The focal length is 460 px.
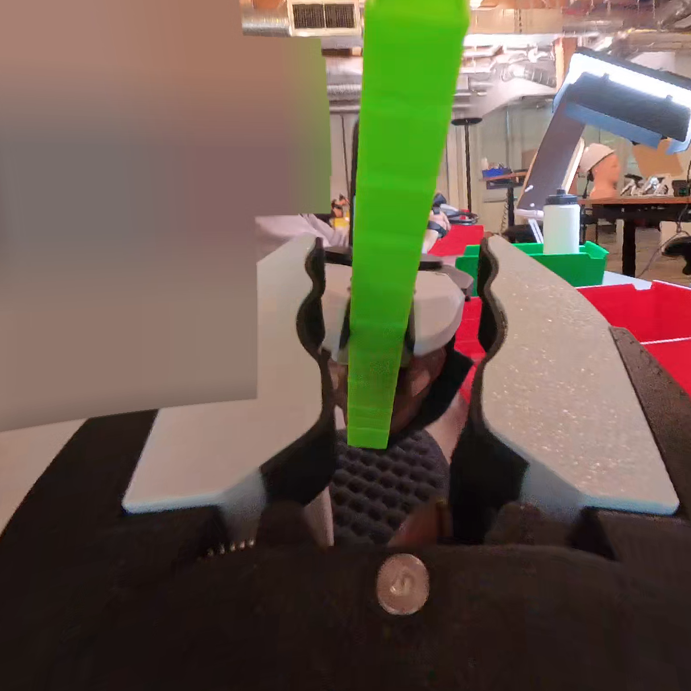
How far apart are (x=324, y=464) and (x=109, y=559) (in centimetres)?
2.8

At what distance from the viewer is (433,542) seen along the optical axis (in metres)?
0.295

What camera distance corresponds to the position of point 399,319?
5.23 inches

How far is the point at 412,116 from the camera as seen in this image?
3.01 inches

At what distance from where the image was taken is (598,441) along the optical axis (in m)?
0.069

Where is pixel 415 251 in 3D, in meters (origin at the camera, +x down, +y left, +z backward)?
(-0.023, -0.017, -0.106)

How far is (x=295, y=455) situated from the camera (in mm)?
73

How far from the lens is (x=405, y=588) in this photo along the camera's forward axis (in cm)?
5.7

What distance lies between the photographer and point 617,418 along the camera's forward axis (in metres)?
0.072

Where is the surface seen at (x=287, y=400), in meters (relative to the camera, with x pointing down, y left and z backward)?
(0.008, 0.009, -0.081)

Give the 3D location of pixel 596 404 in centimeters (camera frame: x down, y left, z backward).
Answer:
(1.0, -4.2, -7.4)

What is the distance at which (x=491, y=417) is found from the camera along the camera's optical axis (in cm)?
7.4

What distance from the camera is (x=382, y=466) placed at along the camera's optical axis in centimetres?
38.9

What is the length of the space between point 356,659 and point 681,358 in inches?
16.11

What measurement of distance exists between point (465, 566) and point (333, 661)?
0.63 inches
